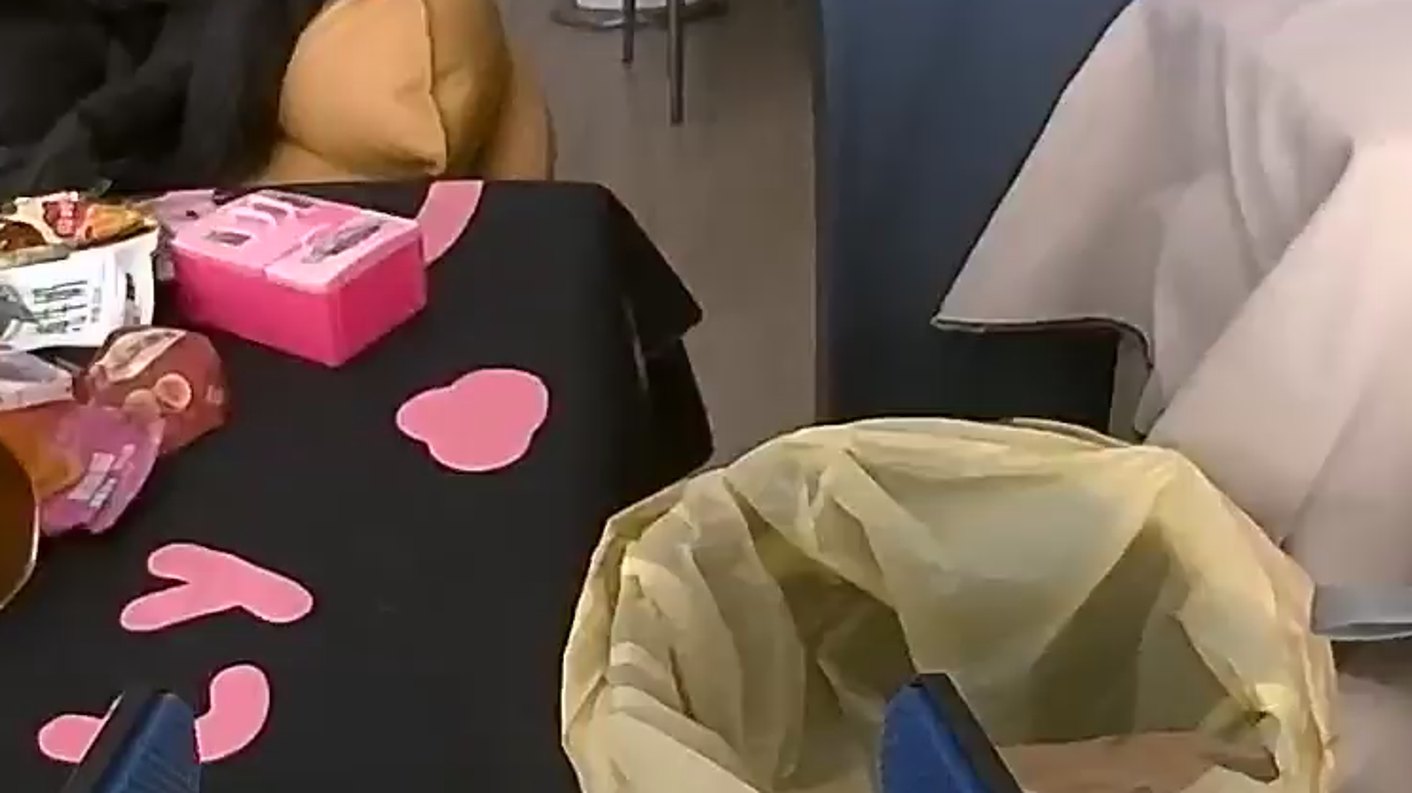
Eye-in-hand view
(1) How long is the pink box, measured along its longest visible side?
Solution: 12.9 centimeters
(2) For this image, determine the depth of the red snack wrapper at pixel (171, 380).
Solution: 48.9 centimeters
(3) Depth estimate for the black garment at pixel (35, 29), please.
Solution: 81.6 centimeters
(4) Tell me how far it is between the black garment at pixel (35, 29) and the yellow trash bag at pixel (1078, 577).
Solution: 80.6 centimeters
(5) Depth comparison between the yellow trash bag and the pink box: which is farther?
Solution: The pink box
